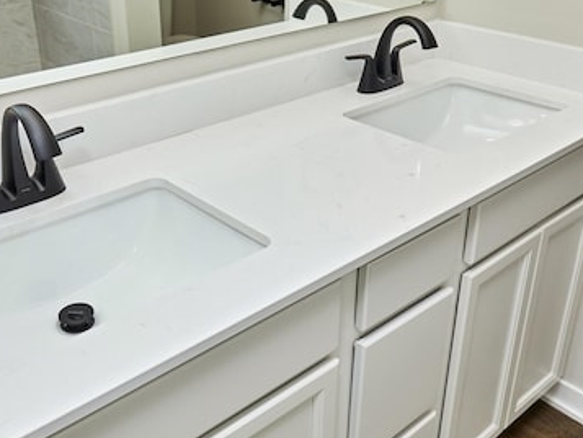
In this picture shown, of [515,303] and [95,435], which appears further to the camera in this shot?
[515,303]

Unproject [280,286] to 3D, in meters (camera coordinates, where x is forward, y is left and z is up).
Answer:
(0.91, 0.02, -0.09)

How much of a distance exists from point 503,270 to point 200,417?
775 millimetres

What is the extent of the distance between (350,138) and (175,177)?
39 cm

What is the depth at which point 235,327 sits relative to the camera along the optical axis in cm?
85

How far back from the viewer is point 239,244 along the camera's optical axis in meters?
1.08

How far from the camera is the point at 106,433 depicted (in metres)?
0.79

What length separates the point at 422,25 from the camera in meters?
1.51

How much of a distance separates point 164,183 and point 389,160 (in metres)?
0.43

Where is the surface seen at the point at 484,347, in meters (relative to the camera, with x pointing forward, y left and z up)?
(1.49, -0.41, -0.27)

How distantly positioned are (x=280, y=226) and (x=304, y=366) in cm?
21

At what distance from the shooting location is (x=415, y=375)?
1.30 meters

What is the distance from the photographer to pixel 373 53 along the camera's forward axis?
1.74 metres

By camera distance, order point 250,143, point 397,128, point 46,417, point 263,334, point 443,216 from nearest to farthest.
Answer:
point 46,417
point 263,334
point 443,216
point 250,143
point 397,128

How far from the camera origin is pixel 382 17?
1782 mm

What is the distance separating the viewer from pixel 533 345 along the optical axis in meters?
1.71

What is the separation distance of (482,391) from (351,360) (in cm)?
57

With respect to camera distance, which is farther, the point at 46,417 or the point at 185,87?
the point at 185,87

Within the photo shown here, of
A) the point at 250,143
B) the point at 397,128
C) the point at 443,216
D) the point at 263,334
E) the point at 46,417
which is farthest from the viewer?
the point at 397,128

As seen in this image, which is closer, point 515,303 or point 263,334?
point 263,334

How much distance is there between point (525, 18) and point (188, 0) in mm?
889

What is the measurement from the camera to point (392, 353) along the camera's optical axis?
3.94ft

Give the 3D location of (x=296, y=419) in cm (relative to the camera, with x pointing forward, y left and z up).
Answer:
(107, -1, -31)
